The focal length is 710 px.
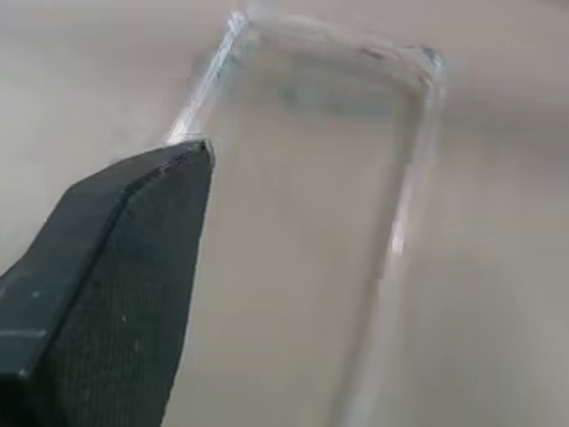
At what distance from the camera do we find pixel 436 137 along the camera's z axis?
17.8 centimetres

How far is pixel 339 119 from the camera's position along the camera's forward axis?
18.0 cm

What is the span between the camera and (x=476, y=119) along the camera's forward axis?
0.181m

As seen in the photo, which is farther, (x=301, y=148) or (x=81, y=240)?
(x=301, y=148)

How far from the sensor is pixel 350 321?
0.149m

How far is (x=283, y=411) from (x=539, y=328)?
0.183 feet

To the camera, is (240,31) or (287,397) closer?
(287,397)

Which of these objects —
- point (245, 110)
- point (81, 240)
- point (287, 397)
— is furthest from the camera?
point (245, 110)

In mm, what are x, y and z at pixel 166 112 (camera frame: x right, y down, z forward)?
(-29, -25, 181)

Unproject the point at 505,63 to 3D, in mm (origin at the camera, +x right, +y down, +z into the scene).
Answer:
(62, -42, 193)

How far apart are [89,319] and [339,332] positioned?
3.38 inches

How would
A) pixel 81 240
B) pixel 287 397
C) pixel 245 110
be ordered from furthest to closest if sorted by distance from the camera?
1. pixel 245 110
2. pixel 287 397
3. pixel 81 240

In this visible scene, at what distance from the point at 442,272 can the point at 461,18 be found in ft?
0.289

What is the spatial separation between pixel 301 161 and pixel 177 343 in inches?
3.47

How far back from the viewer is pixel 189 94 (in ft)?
0.604

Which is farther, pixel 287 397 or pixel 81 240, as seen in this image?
pixel 287 397

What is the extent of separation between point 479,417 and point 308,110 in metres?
0.085

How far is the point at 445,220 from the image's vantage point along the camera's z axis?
164 mm

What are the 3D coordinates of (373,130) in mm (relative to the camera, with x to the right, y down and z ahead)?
(23, -21, 178)

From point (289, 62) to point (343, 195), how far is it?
45 millimetres

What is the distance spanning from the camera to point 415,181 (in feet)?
0.559

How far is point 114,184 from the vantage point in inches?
3.11

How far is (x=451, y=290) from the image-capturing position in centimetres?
15.3
